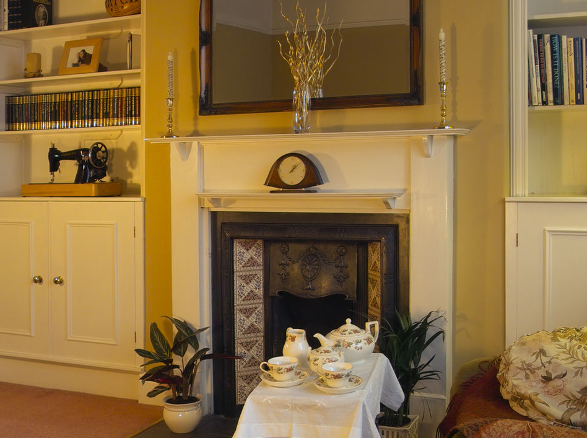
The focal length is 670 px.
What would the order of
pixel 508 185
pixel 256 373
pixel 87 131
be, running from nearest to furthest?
pixel 508 185
pixel 256 373
pixel 87 131

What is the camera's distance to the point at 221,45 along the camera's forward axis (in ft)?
11.4

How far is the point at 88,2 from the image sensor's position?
431cm

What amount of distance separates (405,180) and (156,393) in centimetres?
160

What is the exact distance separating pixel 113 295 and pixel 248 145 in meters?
1.20

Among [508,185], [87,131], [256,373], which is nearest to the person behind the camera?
[508,185]

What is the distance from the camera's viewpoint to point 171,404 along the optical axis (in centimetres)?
327

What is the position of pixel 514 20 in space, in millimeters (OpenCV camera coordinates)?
(972, -873, 2930)

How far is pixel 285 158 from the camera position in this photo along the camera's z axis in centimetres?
319

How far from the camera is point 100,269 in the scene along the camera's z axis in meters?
3.84

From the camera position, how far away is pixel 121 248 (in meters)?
3.77

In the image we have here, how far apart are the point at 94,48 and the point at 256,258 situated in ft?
5.46

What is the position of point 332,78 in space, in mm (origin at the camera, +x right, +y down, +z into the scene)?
(189, -668, 3222)

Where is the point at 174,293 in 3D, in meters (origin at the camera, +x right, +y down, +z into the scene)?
(-0.61, 0.39, 3.52)

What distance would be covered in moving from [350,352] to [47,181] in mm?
2830

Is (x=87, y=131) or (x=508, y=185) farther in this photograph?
(x=87, y=131)

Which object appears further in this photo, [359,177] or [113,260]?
[113,260]

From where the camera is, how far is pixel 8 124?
437cm

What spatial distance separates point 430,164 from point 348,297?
78 centimetres

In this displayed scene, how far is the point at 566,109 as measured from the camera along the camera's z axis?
2978 millimetres

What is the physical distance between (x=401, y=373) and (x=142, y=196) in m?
1.76

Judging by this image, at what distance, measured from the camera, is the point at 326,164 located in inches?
125

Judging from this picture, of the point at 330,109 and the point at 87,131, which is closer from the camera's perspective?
the point at 330,109
